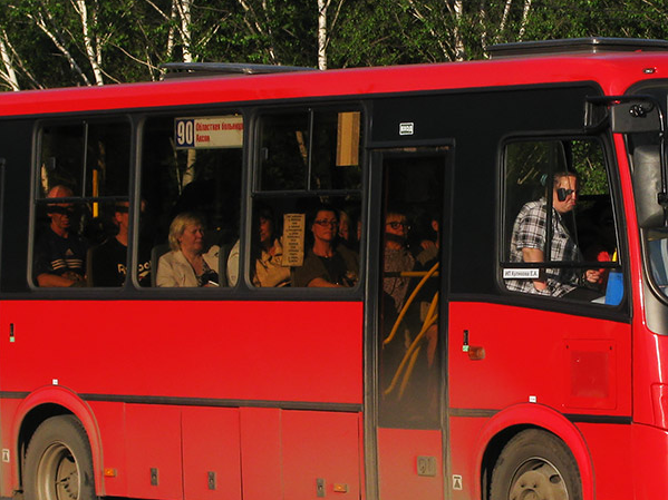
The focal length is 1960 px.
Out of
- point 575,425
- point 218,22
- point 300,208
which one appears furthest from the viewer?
point 218,22

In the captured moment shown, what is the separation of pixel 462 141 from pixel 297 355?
1.77 m

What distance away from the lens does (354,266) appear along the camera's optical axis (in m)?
11.8

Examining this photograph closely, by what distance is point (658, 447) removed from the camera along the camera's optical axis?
9.84m

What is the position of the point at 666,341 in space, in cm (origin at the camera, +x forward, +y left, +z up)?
(986, -168, -46)

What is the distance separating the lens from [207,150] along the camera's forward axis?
42.3 ft

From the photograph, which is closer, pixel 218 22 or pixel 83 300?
pixel 83 300

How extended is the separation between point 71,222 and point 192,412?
1.83 meters

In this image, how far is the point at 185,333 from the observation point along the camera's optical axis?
1279 cm

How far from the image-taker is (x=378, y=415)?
37.9 feet

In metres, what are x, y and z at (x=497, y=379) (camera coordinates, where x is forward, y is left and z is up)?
(10.81, -0.91, -0.72)

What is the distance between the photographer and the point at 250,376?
1235 cm

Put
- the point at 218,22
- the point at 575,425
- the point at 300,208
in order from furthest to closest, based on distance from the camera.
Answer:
the point at 218,22
the point at 300,208
the point at 575,425

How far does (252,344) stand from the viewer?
12.3 m

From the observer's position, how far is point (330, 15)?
39226mm

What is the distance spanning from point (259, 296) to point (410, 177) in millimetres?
1401

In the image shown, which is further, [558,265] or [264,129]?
[264,129]

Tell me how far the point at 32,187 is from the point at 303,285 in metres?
2.84

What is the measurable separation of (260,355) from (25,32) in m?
32.5

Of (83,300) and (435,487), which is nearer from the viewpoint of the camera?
(435,487)

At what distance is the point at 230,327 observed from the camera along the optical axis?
41.0 ft

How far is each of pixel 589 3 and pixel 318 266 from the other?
22.5m

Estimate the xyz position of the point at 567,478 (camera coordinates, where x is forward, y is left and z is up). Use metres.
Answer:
(10.40, -1.24, -1.22)
